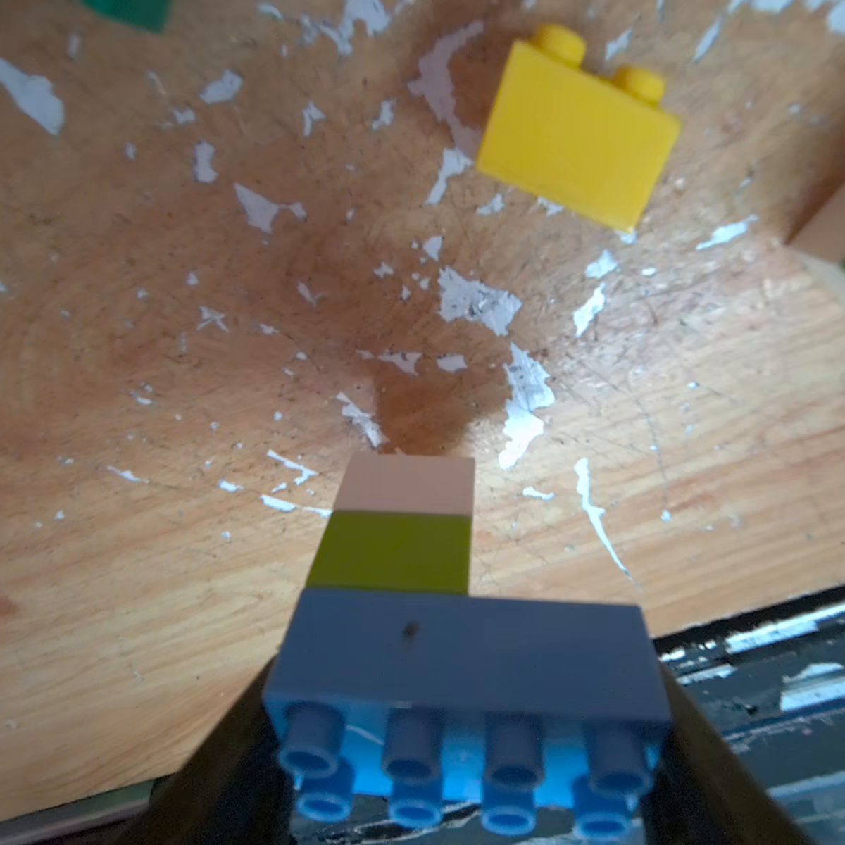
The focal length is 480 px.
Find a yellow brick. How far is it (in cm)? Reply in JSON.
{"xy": [580, 136], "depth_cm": 8.3}
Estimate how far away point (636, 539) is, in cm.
16.5
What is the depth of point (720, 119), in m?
0.109
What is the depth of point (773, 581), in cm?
17.4
